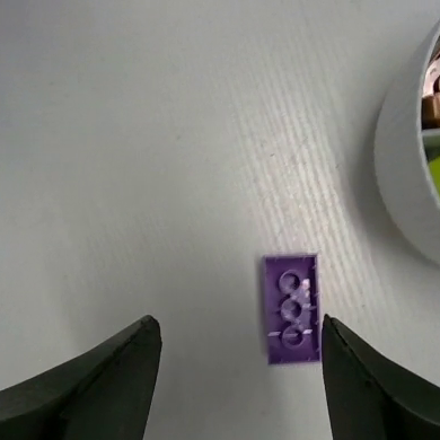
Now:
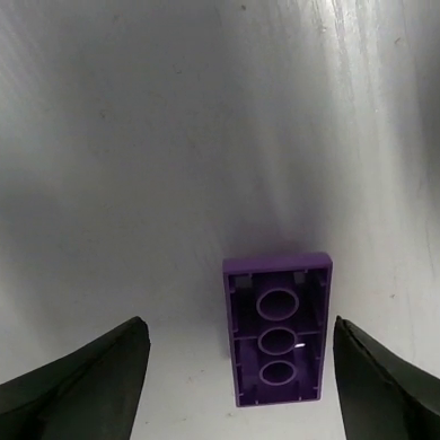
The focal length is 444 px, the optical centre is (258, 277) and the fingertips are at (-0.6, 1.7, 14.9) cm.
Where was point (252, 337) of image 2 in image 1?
[276, 307]
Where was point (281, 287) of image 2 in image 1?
[291, 268]
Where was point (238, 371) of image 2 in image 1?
[267, 335]
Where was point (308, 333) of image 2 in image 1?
[309, 304]
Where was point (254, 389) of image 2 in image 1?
[278, 350]
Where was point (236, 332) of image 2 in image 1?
[268, 298]
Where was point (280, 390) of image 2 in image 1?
[295, 352]
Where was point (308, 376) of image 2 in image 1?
[312, 341]
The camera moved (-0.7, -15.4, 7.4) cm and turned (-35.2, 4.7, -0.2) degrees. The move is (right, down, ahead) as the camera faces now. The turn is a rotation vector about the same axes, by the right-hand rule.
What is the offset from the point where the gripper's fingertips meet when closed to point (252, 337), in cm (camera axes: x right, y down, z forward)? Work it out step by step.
Same point in image 1: (276, 307)
Lens distortion: small
With the camera's turn undone = (276, 307) rotated by (35.2, -4.7, 0.2) degrees = (239, 6)
Parallax in y = 6 - 337 = -331 px
Pixels from centre = 6 - 277 = -271 px
Depth = (focal length * move down - pixels from centre * move ahead) / parallax = (444 * (-15.4) - (-271) * 7.4) / (-331) = (-6837.6 - (-2005.4)) / (-331) = -4832.2 / (-331) = 14.6 cm
Right of the camera = (x - centre x) * depth / focal length = (252 - 258) * 14.6 / 444 = -0.2 cm
Down from the camera = (y - centre y) * depth / focal length = (337 - 277) * 14.6 / 444 = 2.0 cm
From the fingertips = (right, down, depth) - fingertips = (-0.2, 2.0, 14.6) - (-0.6, 1.7, 14.9) = (0.4, 0.3, -0.3) cm
Between the fingers? yes
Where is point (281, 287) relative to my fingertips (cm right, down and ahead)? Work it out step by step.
Same point in image 1: (291, 268)
Lens distortion: small
With the camera's turn undone = (291, 268) rotated by (35.2, -4.7, 0.2) degrees = (257, -49)
Parallax in y = -49 - 287 = -336 px
Pixels from centre = -49 - 277 = -326 px
Depth = (focal length * move down - pixels from centre * move ahead) / parallax = (444 * (-15.4) - (-326) * 7.4) / (-336) = (-6837.6 - (-2412.4)) / (-336) = -4425.2 / (-336) = 13.2 cm
Right of the camera = (x - centre x) * depth / focal length = (281 - 258) * 13.2 / 444 = 0.7 cm
Down from the camera = (y - centre y) * depth / focal length = (287 - 277) * 13.2 / 444 = 0.3 cm
From the fingertips = (right, down, depth) - fingertips = (0.7, 0.3, 13.2) - (-0.6, 1.7, 14.9) = (1.3, -1.4, -1.7) cm
Between the fingers? no
